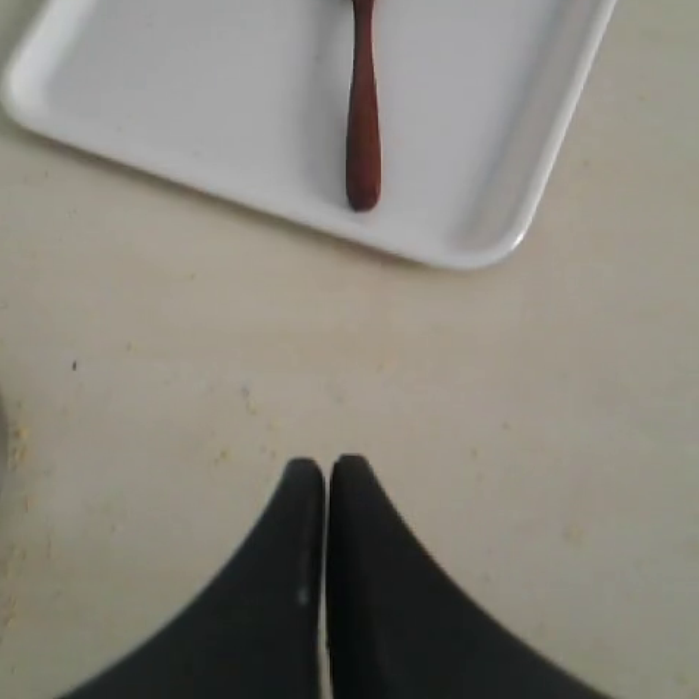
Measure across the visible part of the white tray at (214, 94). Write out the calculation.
Real size ≈ 24.1 cm
Edges: (37, 131), (564, 131)
Size in pixels = 564 - 37 = 527 px
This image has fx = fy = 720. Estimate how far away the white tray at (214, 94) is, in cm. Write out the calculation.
Distance from the camera = focal length × real size / size in pixels = 720 × 24.1 / 527 = 32.9 cm
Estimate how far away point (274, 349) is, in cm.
30.7
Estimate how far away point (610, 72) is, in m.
0.330
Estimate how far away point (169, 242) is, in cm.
32.8
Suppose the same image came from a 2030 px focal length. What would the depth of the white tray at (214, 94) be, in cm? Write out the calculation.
Distance from the camera = focal length × real size / size in pixels = 2030 × 24.1 / 527 = 92.8 cm
